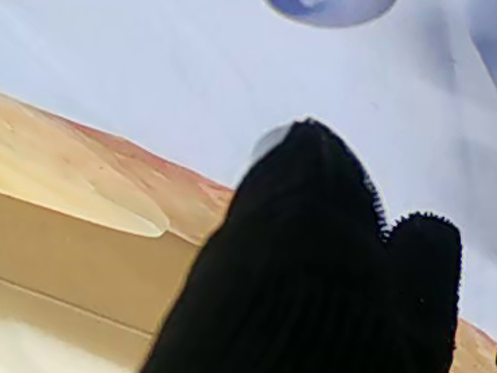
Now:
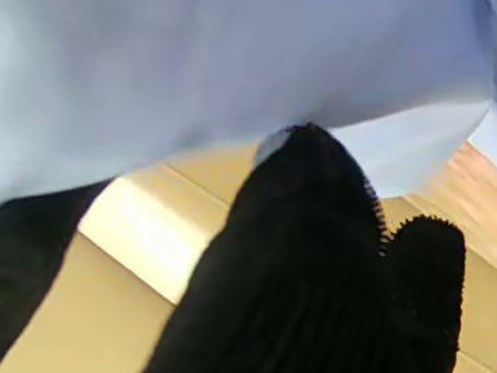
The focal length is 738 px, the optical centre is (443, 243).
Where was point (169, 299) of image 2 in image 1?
out of view
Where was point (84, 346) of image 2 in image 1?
out of view
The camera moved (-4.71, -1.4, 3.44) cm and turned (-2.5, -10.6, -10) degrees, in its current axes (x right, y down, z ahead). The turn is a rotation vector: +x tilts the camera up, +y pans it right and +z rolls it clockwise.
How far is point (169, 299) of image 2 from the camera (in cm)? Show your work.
Same point in image 1: out of view, so can't triangulate
Depth ≈ 51.7 cm
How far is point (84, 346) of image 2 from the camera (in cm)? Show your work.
Same point in image 1: out of view, so can't triangulate
Depth ≈ 51.0 cm
